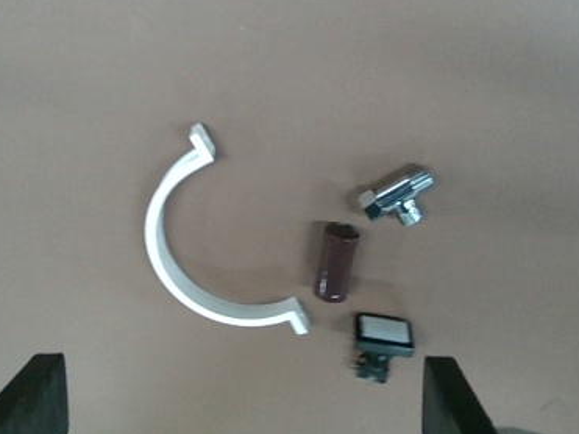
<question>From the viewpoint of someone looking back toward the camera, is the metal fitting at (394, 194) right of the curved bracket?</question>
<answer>No.</answer>
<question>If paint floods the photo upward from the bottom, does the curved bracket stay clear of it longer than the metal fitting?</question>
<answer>No.</answer>
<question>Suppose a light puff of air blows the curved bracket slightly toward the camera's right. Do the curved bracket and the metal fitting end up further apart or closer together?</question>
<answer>Closer together.</answer>
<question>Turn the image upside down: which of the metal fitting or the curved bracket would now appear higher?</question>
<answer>The curved bracket.</answer>
